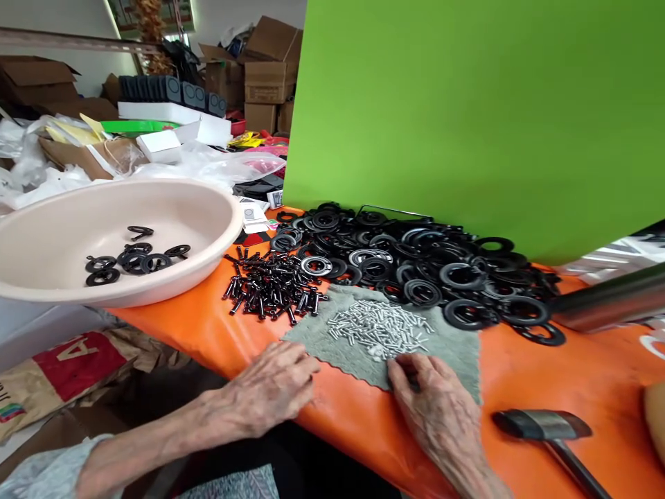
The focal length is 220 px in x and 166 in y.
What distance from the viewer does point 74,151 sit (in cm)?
36.6

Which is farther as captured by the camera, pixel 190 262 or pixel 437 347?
pixel 437 347

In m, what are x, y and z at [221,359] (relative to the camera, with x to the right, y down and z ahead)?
(-0.146, 0.204, 0.268)

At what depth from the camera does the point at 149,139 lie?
418 mm

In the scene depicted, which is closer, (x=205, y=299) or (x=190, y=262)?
(x=190, y=262)

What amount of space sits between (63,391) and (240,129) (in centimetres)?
137.4

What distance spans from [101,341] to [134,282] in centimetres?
55.1

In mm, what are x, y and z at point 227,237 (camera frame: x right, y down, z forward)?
(-145, -23, 285)

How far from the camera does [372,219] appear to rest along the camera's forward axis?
0.561 m

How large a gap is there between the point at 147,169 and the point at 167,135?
4.90 inches

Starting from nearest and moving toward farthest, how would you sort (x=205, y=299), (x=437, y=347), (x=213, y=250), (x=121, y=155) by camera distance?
(x=213, y=250) < (x=205, y=299) < (x=437, y=347) < (x=121, y=155)

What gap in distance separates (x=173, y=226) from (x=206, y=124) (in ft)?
1.974

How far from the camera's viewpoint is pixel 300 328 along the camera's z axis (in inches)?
13.54

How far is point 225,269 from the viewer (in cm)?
40.4

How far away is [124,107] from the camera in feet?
1.763

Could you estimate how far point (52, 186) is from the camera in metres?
0.352

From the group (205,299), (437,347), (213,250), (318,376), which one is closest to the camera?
(213,250)

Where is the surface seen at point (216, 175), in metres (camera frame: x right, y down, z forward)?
(-0.271, -0.244, 0.470)

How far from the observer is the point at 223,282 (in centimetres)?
37.6

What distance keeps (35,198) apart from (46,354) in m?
0.541

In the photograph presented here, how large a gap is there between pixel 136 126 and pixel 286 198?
21.50 inches

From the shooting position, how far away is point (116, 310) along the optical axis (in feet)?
0.896

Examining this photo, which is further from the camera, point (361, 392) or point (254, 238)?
point (254, 238)
